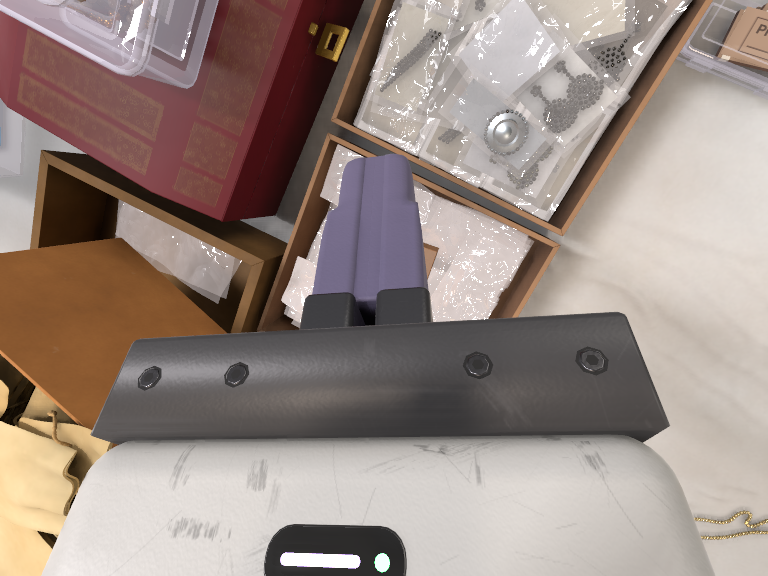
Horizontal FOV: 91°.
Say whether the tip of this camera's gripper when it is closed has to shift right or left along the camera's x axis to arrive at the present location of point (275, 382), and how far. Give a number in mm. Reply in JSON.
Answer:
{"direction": "left", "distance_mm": 20}

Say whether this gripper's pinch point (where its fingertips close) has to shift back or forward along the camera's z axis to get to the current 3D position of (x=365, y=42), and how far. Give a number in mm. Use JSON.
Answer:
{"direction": "forward", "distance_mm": 190}

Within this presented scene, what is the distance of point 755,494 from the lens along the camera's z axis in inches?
15.61

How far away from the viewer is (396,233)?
0.300ft

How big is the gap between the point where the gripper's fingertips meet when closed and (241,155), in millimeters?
244

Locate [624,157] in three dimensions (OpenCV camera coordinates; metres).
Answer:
(0.223, -0.121, 0.349)

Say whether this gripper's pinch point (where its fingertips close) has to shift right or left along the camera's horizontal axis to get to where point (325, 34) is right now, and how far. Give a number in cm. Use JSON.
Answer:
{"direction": "left", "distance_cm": 5.1}

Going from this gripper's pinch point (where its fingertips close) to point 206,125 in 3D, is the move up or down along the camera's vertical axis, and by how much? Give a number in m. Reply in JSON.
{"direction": "up", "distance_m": 0.104}

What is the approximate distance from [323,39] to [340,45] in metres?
0.03

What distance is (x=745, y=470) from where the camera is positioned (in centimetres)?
39.2

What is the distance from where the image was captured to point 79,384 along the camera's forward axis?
0.26 metres

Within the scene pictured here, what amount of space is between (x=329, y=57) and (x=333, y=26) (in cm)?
2.6

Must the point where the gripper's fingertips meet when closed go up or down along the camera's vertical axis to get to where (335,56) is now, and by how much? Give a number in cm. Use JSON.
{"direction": "up", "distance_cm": 16.4}

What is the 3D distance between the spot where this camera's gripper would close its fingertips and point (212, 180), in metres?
0.26

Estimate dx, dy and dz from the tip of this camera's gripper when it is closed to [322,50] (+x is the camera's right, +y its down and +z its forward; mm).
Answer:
(-54, -176, 198)

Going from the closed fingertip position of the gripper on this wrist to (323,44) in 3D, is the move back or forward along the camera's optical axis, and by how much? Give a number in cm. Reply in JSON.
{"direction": "forward", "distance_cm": 19.7}

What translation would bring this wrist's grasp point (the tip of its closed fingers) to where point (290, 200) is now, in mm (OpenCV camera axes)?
(-107, -71, 302)

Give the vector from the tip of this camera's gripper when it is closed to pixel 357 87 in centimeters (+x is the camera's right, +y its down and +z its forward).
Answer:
(-2.5, -15.6, 22.0)

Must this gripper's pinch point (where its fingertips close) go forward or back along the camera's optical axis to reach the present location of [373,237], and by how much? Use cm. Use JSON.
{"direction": "back", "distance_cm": 3.5}

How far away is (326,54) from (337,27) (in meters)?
0.02
